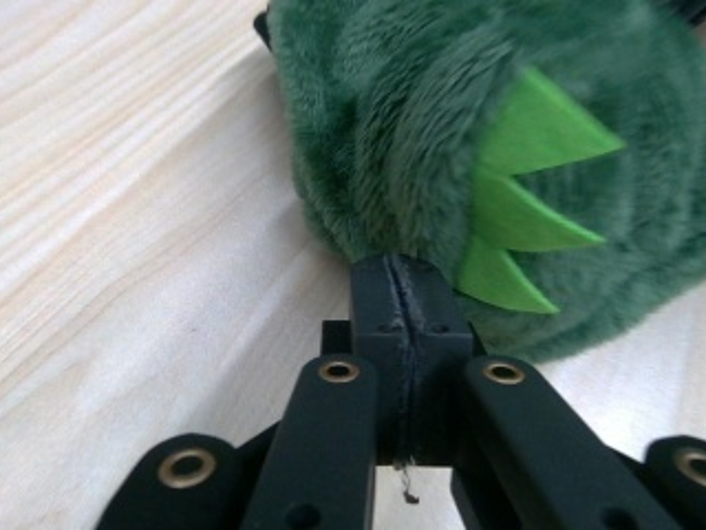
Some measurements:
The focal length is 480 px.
How far is the spot at (x=702, y=336) to the spot at (x=501, y=175) (cm)? Roughly is fine. Don't use digits. -> eleven centimetres
For this image, determine the depth of the spot at (x=501, y=175). I need it in cm. Roughly is fine. Don't use digits. -> ten centimetres
How far away does the spot at (x=702, y=336) sit from the point where this was shot (cm)? Roughly is fine. Don't use digits. -> sixteen centimetres
Distance, the spot at (x=80, y=299) to the spot at (x=689, y=177) (cm)? Roughly is fine. Don't use digits. -> sixteen centimetres
I'd like the distance from the camera to the spot at (x=80, y=299). I need it in cm. Roughly is fine. Don't use digits. -> fourteen centimetres
Can you estimate how far the spot at (x=129, y=409) is from the spot at (x=610, y=407) (cm)? Roughly is fine. Don't use digits. -> fourteen centimetres
please estimate depth for the spot at (x=129, y=409)
I need it in cm. Roughly is fine. Don't use digits. -> twelve centimetres
